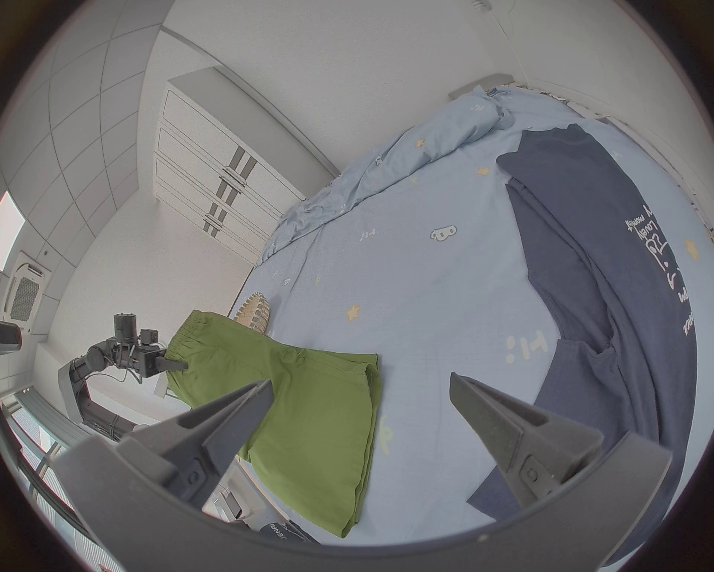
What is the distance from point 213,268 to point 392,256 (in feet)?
10.283

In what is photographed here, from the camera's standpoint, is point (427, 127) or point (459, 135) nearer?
point (459, 135)

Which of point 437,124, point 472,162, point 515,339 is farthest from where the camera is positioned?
point 437,124

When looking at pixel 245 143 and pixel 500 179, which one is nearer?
pixel 500 179

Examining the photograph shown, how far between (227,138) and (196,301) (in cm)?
259.7

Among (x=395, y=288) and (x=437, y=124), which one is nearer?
(x=395, y=288)

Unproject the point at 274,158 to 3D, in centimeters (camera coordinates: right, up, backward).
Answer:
(-61.7, 96.2, -122.1)

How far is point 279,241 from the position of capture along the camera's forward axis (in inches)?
43.53

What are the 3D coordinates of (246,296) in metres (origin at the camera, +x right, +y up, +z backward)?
(-0.700, -0.061, -1.128)

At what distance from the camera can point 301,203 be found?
4.290ft

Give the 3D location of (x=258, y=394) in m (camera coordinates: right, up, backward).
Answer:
(-0.045, -0.049, -0.075)

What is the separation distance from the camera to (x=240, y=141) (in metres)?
1.027

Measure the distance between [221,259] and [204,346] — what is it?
9.126ft

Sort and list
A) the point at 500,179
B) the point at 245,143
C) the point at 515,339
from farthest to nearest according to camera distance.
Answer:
the point at 245,143 → the point at 500,179 → the point at 515,339

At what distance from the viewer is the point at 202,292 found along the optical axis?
2.582m

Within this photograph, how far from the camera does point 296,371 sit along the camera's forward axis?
36.7cm

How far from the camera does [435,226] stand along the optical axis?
1.213 ft

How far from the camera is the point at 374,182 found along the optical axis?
64.0cm

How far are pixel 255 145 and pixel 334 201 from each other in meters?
0.980

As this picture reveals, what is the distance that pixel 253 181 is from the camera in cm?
132.0

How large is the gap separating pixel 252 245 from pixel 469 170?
7.586 ft

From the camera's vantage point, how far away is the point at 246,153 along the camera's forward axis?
1110 mm

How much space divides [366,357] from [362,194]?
1.918 feet
